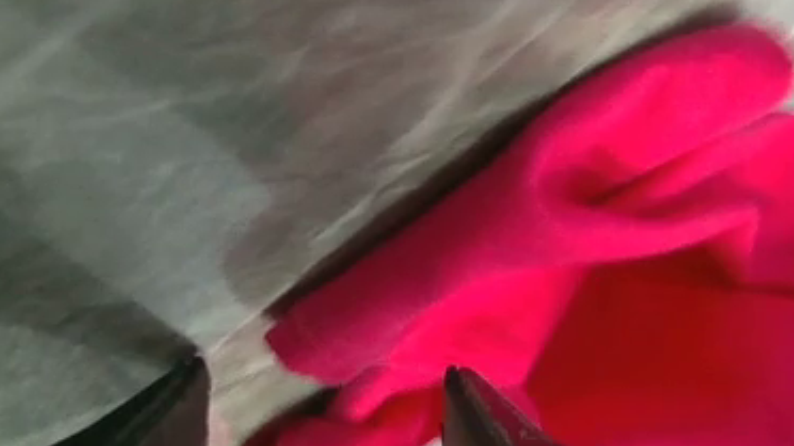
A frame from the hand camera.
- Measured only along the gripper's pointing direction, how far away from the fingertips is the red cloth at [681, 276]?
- I'd say 0.065 m.
